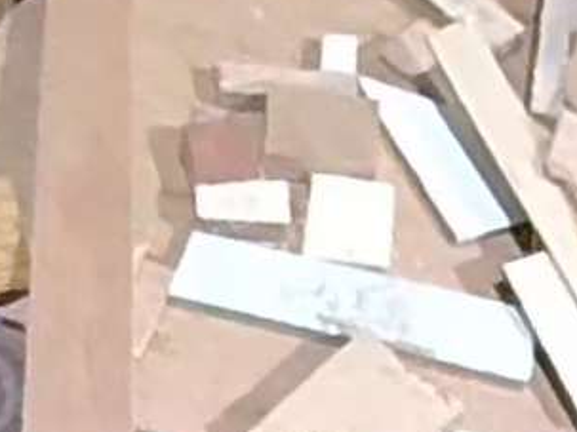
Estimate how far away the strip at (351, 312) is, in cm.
54.3
